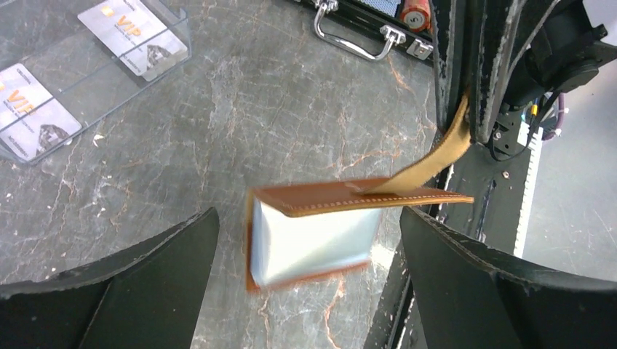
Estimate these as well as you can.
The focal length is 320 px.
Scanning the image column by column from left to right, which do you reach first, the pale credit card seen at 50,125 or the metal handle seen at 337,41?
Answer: The pale credit card
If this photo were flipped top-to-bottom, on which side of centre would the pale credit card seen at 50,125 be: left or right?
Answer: Left
